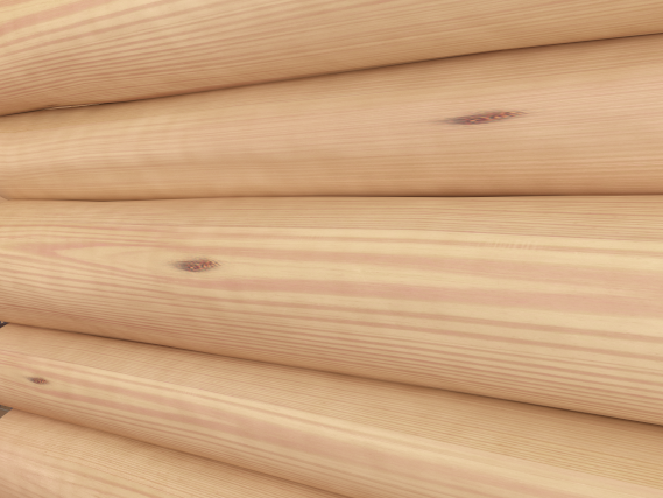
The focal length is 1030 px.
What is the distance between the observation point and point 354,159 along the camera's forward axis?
254 cm

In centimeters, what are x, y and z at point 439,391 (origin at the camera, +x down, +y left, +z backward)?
(33, -25, -243)

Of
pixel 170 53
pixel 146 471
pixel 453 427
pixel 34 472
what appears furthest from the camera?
pixel 34 472

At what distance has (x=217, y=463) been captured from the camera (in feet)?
9.73

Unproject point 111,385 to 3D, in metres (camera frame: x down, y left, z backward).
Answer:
(0.41, 0.67, -3.15)

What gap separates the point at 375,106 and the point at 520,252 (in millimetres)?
572

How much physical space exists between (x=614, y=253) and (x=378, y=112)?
28.5 inches

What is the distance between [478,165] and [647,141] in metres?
0.41

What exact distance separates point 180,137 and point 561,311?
139 cm

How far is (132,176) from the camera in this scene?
126 inches

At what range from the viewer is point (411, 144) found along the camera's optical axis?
2.39 m

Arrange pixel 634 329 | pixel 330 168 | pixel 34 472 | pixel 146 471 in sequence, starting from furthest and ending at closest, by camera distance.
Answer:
pixel 34 472 → pixel 146 471 → pixel 330 168 → pixel 634 329

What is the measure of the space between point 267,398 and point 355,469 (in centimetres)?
35

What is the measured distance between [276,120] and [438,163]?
533mm

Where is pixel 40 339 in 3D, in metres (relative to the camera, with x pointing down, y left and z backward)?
(0.31, 1.00, -3.54)

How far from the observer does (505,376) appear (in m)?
2.17

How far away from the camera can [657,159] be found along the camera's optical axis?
79.6 inches

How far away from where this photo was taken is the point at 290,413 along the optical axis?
262cm

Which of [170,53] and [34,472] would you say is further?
[34,472]

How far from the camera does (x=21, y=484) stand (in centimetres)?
348

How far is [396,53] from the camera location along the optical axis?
2.43 m

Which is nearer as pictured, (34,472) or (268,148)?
(268,148)

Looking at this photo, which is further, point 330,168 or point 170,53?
point 170,53
